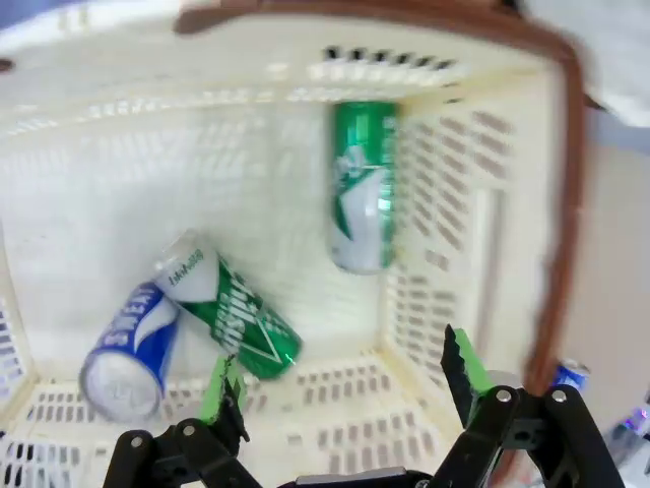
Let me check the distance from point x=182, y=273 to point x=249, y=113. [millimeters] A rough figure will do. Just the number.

136

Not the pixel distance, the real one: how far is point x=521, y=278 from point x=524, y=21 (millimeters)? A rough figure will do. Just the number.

117

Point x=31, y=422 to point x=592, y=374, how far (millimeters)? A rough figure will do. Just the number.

768

